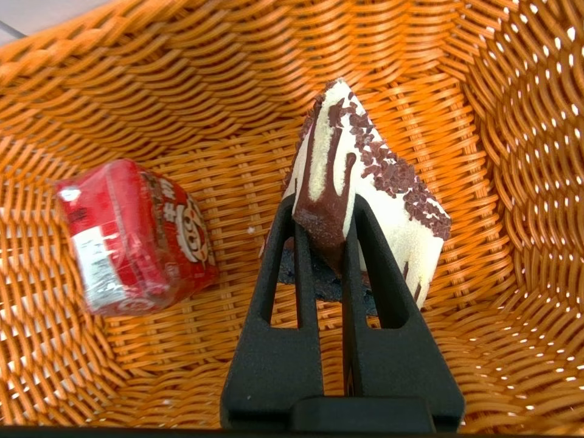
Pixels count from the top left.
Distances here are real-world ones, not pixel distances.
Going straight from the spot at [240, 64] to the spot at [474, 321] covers 6.3 inches.
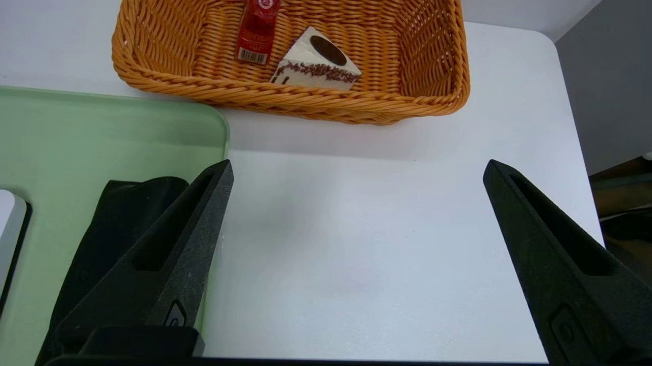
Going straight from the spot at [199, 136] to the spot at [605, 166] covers 35.2 inches.
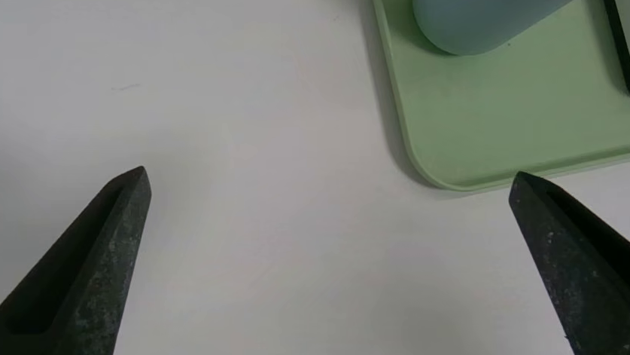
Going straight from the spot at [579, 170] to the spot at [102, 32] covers 11.9 inches.
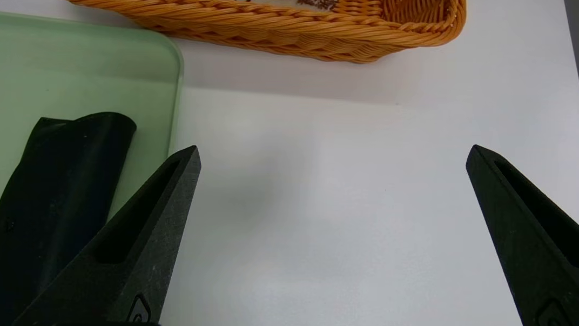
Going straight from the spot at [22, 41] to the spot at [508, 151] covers 17.5 inches.
